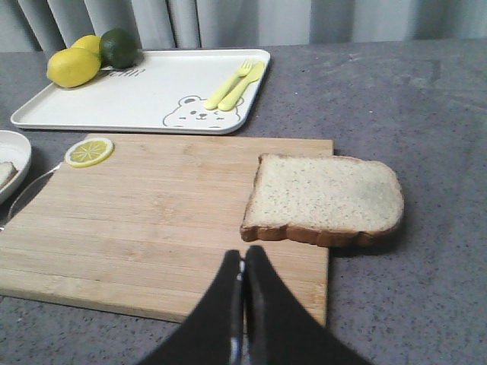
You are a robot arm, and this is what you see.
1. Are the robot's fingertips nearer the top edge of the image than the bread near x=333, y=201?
No.
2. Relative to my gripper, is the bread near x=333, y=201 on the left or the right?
My answer: right.
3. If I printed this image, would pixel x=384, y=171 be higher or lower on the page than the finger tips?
Pixel x=384, y=171 is higher in the image.
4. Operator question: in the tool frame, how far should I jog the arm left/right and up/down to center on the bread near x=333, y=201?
Move 78 mm right and 70 mm down.
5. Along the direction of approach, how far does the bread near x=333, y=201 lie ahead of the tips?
Close to 209 mm.
